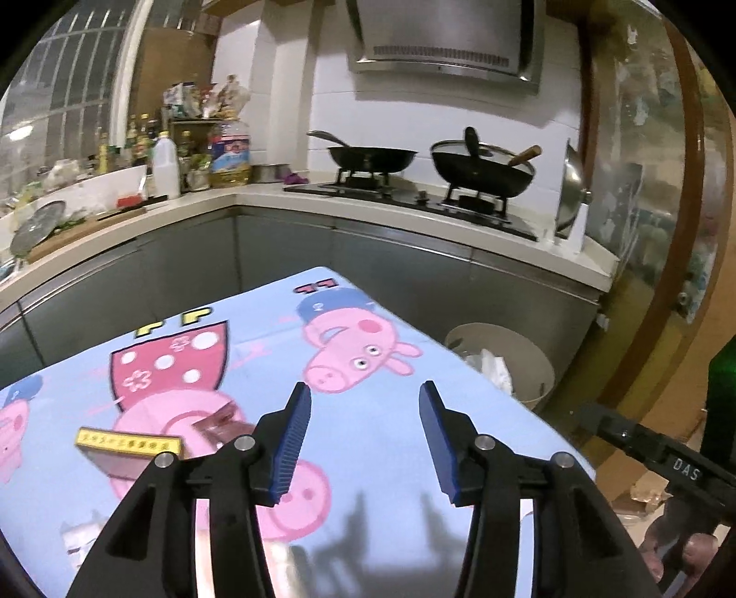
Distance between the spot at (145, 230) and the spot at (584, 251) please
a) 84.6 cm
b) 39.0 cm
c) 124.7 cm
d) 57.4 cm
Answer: c) 124.7 cm
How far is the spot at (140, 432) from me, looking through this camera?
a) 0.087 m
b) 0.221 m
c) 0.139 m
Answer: b) 0.221 m
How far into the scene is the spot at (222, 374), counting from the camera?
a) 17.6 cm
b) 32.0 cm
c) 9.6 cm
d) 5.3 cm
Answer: b) 32.0 cm
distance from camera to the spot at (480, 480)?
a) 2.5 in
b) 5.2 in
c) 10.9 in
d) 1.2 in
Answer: a) 2.5 in
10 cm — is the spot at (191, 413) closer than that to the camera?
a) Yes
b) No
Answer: b) No
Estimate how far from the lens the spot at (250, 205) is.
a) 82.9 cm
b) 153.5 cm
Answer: a) 82.9 cm
